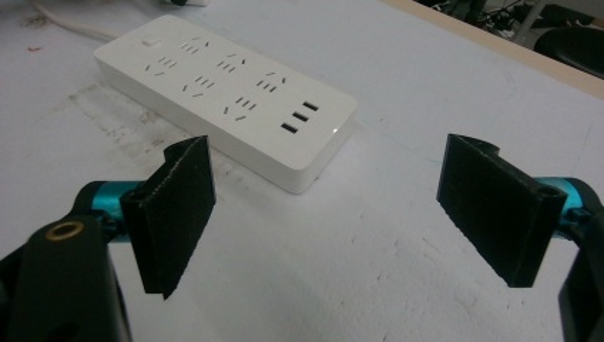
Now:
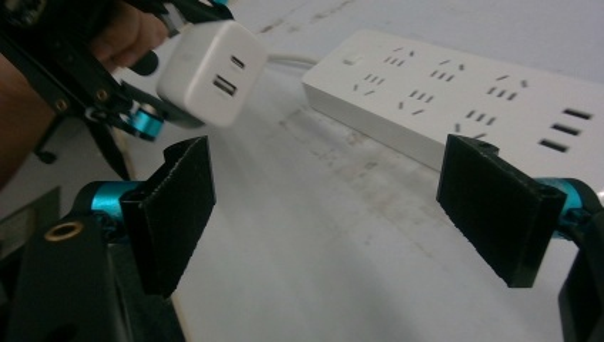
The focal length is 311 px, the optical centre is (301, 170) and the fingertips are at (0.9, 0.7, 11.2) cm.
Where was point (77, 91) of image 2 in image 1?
out of view
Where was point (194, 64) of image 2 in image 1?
out of view
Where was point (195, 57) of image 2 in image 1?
out of view
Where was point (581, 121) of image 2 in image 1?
[311, 112]
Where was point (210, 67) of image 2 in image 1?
out of view
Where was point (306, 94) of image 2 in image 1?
[101, 70]
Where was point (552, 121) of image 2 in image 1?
[293, 110]
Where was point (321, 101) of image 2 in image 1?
[115, 79]
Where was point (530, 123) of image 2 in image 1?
[279, 110]
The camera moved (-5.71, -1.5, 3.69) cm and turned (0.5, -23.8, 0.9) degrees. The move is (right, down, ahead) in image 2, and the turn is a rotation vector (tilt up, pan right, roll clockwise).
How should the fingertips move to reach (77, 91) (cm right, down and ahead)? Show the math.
Same point in image 1: out of view, so can't triangulate
Estimated depth: about 15.9 cm
Right of the camera: about -11.6 cm
Down from the camera: about -4.1 cm
From the fingertips = (right, down, depth) - fingertips = (-11.6, -4.1, 15.9) - (0.9, 0.7, 11.2) = (-12.5, -4.8, 4.7) cm
If I closed now, would that point be between the fingertips? no
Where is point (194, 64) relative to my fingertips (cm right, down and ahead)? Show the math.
Same point in image 1: out of view, so can't triangulate
Estimated depth: about 14.7 cm
Right of the camera = (x - centre x) * depth / focal length = (194 - 301) * 14.7 / 311 = -5.1 cm
Down from the camera = (y - centre y) * depth / focal length = (64 - 170) * 14.7 / 311 = -5.0 cm
From the fingertips = (right, down, depth) - fingertips = (-5.1, -5.0, 14.7) - (0.9, 0.7, 11.2) = (-6.0, -5.7, 3.5) cm
If I closed now, would that point be between the fingertips? no
